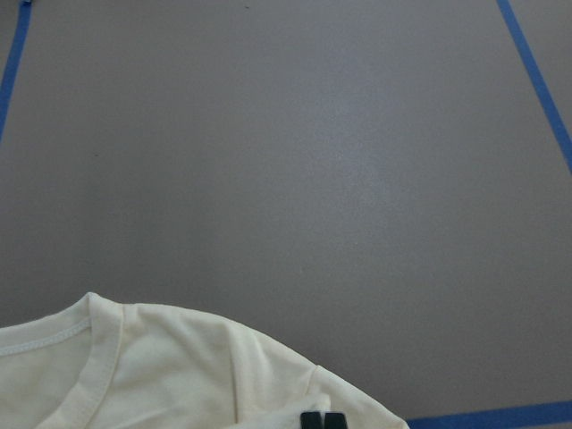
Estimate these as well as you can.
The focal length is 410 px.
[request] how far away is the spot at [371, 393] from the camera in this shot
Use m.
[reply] 0.222 m
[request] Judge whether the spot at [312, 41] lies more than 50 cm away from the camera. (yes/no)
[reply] No
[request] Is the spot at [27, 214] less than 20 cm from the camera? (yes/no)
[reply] No
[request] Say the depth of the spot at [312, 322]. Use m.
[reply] 0.238 m
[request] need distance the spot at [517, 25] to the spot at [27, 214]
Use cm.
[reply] 39.5 cm
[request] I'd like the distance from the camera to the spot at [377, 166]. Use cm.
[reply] 28.2 cm
